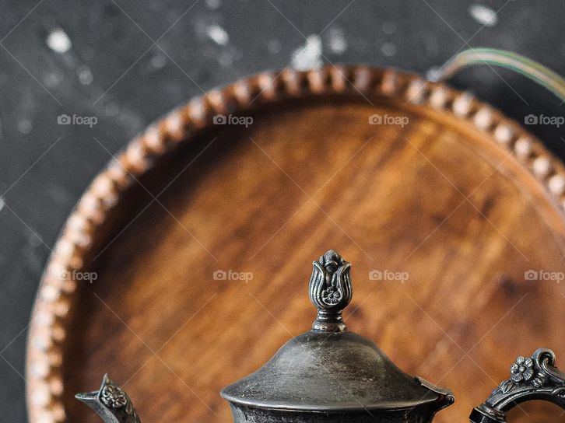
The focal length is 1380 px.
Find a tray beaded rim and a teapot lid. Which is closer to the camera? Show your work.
Tray beaded rim: at (180, 135), depth ≈ 73.3 cm
Teapot lid: at (333, 361), depth ≈ 57.8 cm
Depths: 57.8 < 73.3
Answer: teapot lid
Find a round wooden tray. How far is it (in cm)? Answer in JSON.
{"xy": [416, 291], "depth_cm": 75.1}
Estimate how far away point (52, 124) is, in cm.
75.8
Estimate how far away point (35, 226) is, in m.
0.77
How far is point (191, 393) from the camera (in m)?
0.75
